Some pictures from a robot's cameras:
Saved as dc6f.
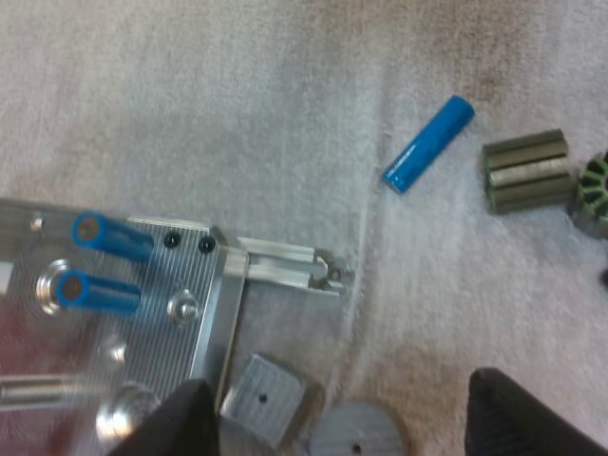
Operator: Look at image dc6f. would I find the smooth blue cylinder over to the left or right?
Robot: Right.
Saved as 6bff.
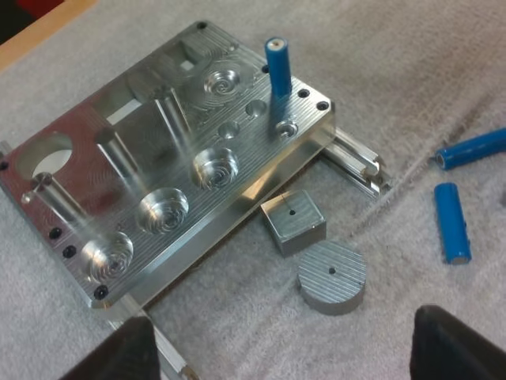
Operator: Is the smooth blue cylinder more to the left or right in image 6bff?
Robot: Right.
